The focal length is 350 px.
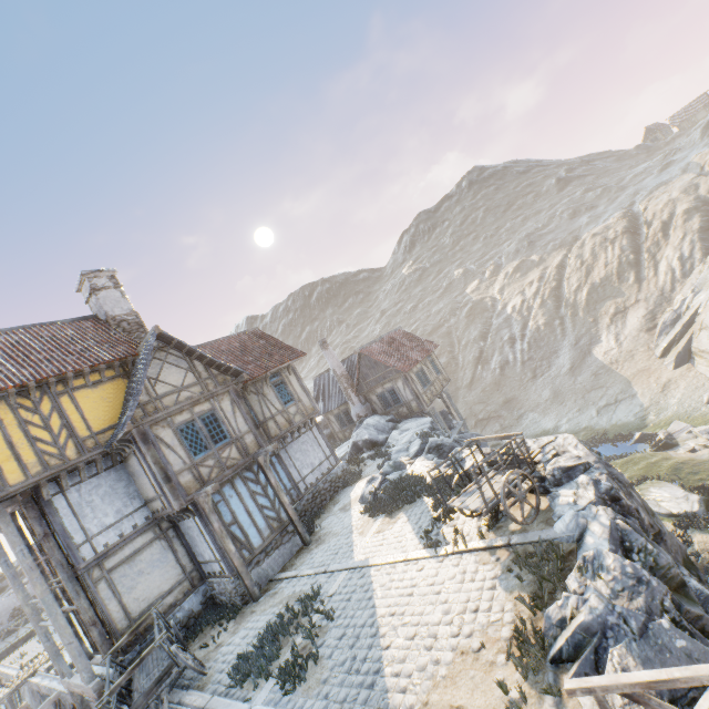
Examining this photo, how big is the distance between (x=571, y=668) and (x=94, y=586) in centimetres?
1303

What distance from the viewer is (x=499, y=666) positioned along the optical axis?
17.8ft

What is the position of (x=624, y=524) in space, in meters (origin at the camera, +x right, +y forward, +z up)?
(4.98, 6.55, -3.14)

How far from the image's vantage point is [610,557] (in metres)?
5.91

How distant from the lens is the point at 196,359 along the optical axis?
14.2 m

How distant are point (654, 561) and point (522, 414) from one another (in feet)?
114

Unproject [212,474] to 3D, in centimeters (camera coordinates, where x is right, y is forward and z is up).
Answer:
(-513, 1277, -433)

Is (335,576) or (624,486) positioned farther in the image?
(335,576)

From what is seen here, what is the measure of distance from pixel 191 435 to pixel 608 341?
1602 inches

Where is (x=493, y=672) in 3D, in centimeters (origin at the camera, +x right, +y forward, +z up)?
(211, 539, -484)

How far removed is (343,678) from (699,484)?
63.7 feet

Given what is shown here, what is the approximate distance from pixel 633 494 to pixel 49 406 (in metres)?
17.0

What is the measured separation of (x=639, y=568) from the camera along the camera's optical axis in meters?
5.57

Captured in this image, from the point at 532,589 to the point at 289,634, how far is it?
618cm

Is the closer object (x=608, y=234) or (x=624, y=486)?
(x=624, y=486)

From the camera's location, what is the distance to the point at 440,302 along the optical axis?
76.4 metres

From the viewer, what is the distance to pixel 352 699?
6.30 metres

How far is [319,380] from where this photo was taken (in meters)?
31.5

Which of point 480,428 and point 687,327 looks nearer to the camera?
point 687,327

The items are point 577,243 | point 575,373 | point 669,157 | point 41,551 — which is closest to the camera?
point 41,551

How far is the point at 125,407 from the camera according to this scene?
510 inches

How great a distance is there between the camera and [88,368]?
12.7 metres

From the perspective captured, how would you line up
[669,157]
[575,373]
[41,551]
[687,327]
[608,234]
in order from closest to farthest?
1. [41,551]
2. [687,327]
3. [575,373]
4. [608,234]
5. [669,157]
